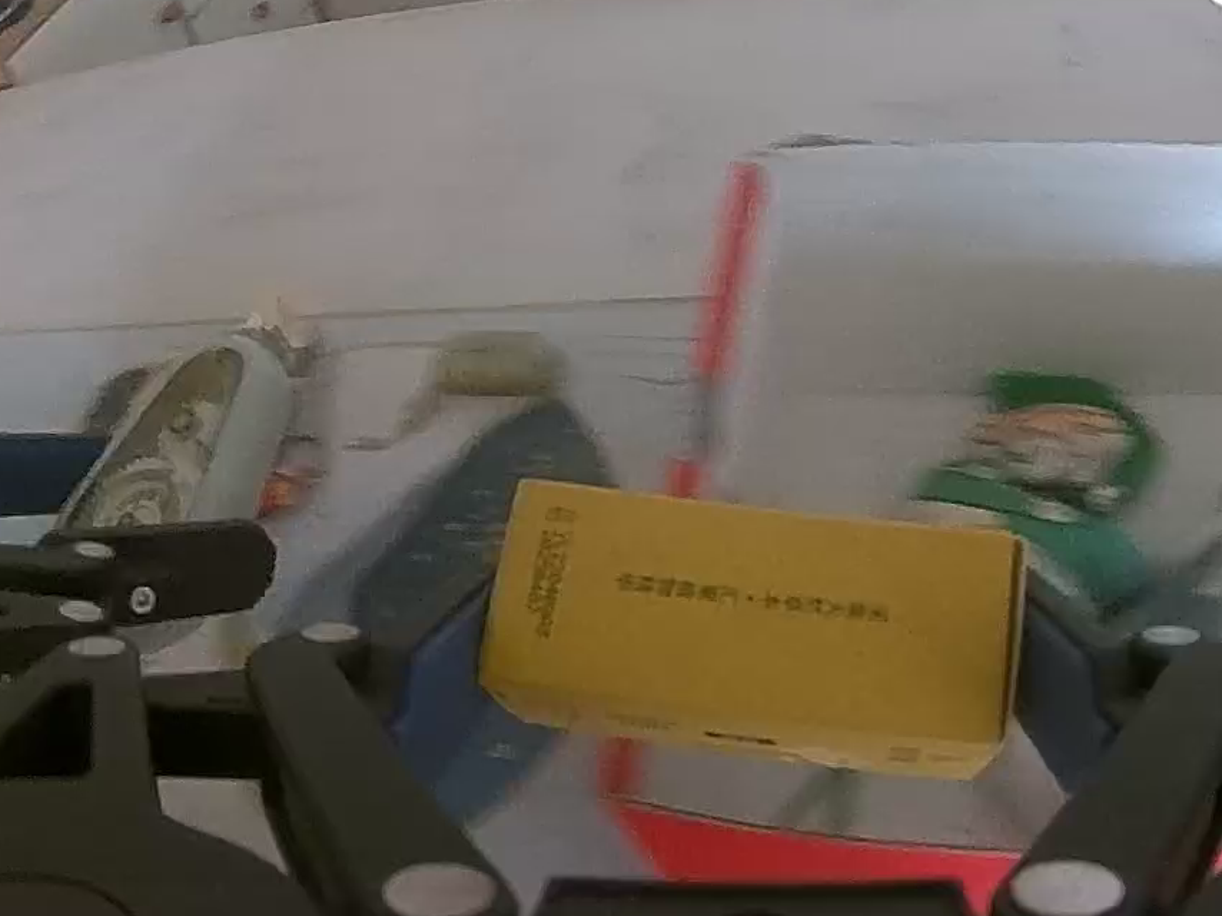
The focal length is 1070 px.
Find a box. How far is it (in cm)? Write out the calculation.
Location: (839, 643)
Endpoints: (491, 601), (1014, 660)
Size in the image = sqrt((1014 - 491)^2 + (660 - 601)^2) = 526 px
Actual size ≈ 6.3 cm
Depth = focal length * actual size / size in the image = 1070 * 6.3 / 526 = 12.8 cm
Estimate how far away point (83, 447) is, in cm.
20.7
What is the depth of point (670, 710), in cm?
11.8
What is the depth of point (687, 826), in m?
0.199
